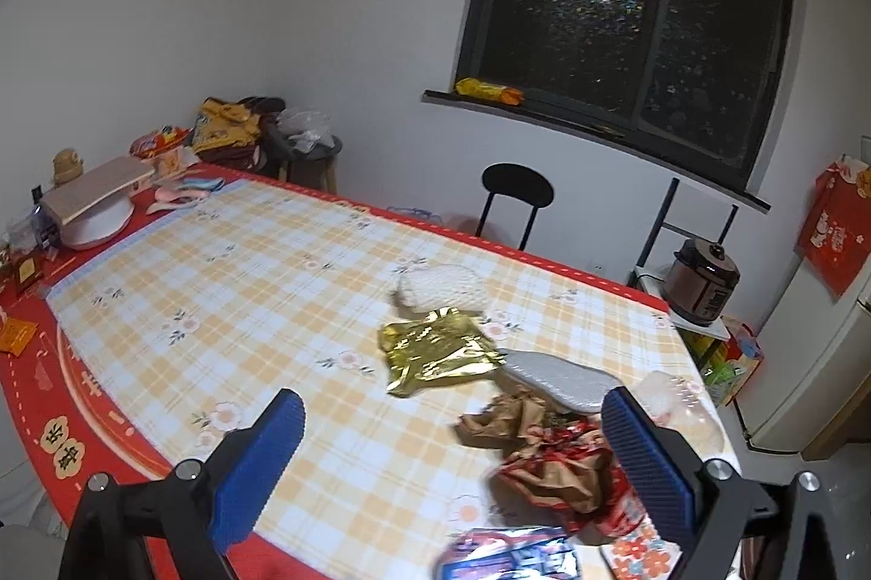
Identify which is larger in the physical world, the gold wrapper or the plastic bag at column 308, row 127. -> The plastic bag.
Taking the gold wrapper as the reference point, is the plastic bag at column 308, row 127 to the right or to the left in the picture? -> Left.
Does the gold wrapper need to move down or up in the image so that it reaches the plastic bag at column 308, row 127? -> Up.
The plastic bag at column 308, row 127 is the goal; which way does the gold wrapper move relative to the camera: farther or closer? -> Farther.
